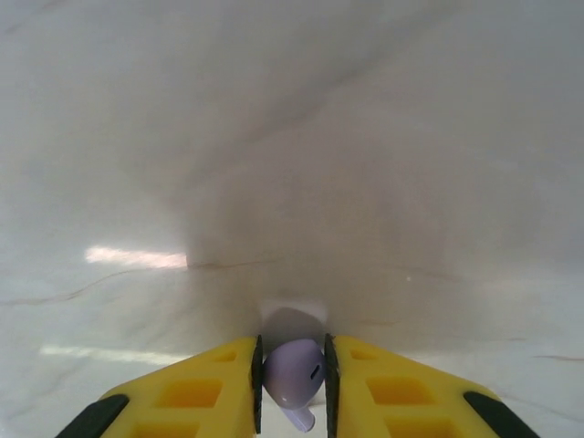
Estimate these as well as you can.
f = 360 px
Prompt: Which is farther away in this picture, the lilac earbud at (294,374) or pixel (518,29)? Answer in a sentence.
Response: That's the lilac earbud at (294,374).

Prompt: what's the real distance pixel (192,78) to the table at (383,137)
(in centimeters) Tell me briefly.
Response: ~4 cm

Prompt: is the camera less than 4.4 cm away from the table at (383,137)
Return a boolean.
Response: False

